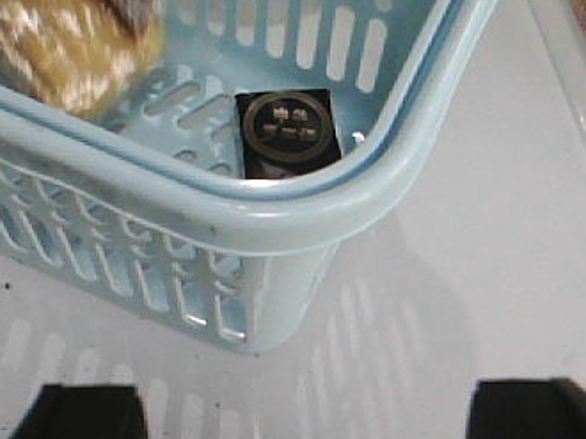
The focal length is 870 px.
In three-dimensional space, how far apart are the spot at column 61, row 13 and the spot at column 279, row 413? Measure in millimetres. Leave out the unit. Answer: 222
What distance separates the spot at column 556, row 194 from the spot at column 201, row 203? Measure in millimetres. Leave out the unit. Answer: 298
From where this photo was taken, how far away is the spot at column 364, row 75? Measure in millimetres. Leave out the unit. Answer: 492
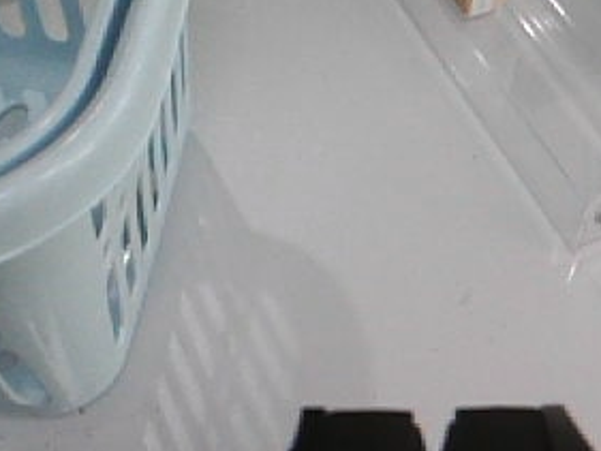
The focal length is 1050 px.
In three-dimensional space, how far apart are the spot at column 18, row 73 and the spot at column 133, row 13? Measure in millimetres. Leave out the unit. Answer: 234
What distance separates the spot at column 522, row 308 from the spot at column 315, row 227? Measure in millimetres. Leave out the unit. Answer: 97
From where this photo was taken, how far away is the spot at column 283, row 197? Measure in millimetres. Leave out the unit. Answer: 471
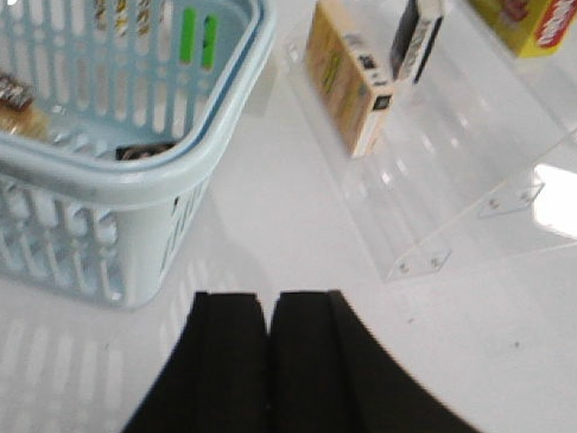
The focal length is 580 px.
In three-dimensional space, how far apart are the spot at column 54, row 406 and the spot at column 93, row 416? Measure in millimetres. Leave out the unit. Answer: 28
What distance separates the spot at column 327, row 338 from the spot at column 121, row 320? Measure in millimetres. Leave out the unit. Answer: 375
From where this photo was taken, how far away is the spot at column 93, row 416? Measure in millimetres. Leave out the unit. Answer: 401
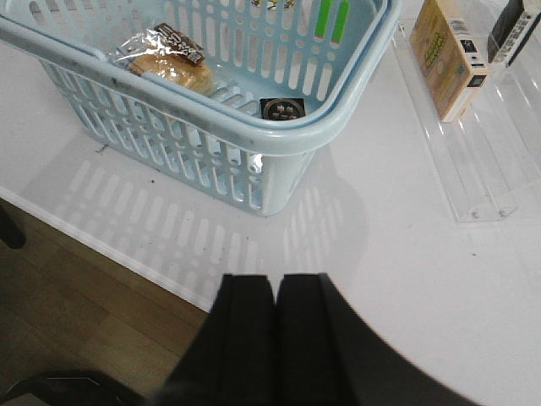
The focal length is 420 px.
In three-dimensional space, how far apart are the spot at column 475, row 129 and the spot at column 19, row 183? Measure in millimetres. Leave out the unit. Answer: 544
What distance separates the spot at column 82, row 329 from the spot at column 73, row 249? Measure in millimetres. Leave out the unit. Answer: 229
From where this photo was taken, how far away is the spot at column 367, row 183? Measure in millimetres. Leave out the unit. Answer: 485
